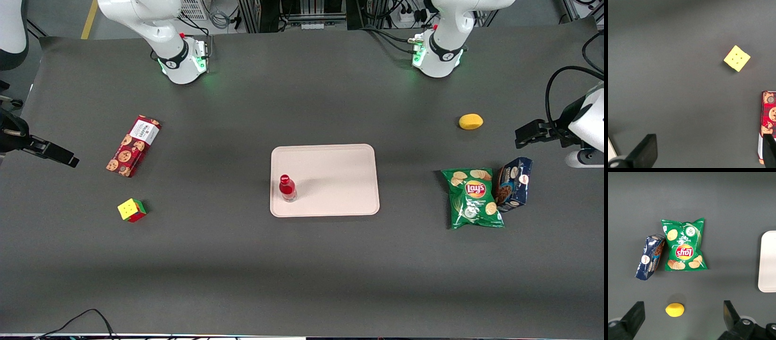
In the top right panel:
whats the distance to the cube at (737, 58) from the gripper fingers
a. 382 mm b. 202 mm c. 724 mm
a
